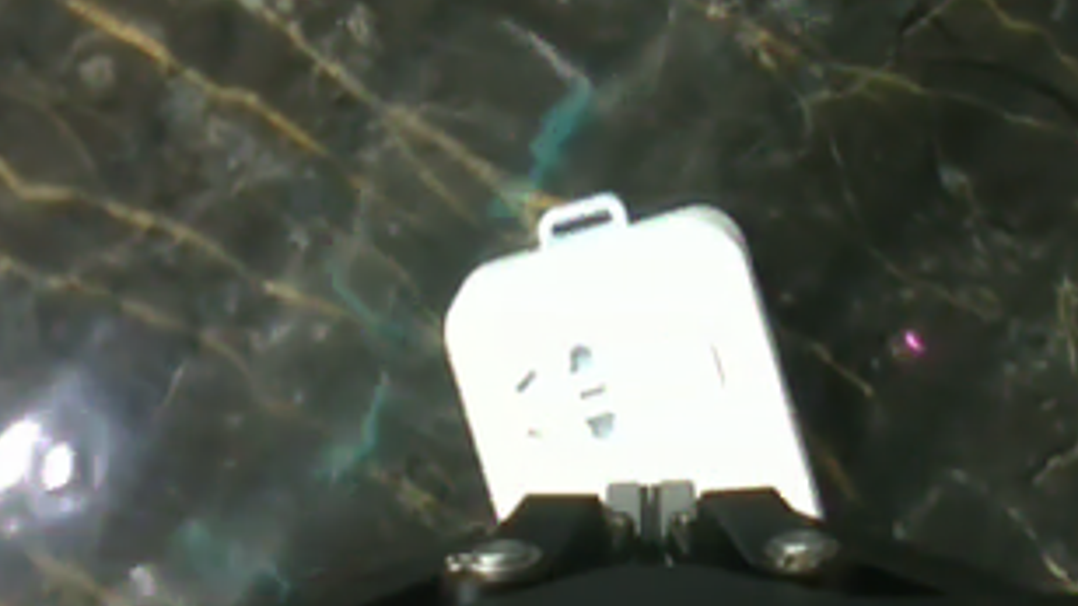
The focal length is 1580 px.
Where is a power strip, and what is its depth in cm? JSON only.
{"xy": [621, 380], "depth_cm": 36.2}
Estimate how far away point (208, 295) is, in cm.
39.1
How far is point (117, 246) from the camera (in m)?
0.391
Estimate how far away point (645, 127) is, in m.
0.384
